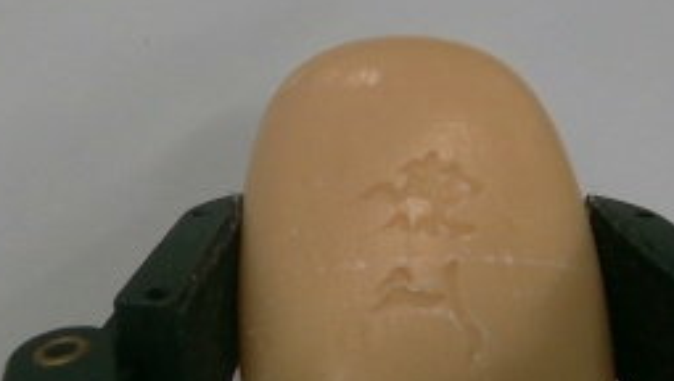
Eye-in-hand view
From the look of it, point <125, 300> is 6.9 cm from the camera.
The distance from the camera to point <598, 27> is 18.1 cm.
In camera coordinates, point <424, 321> has a depth of 7.4 cm.
Looking at point <3, 263> and point <548, 350>, what sits nearer the lens is point <548, 350>.
Point <14, 168> lies at roughly 15.0 cm from the camera.
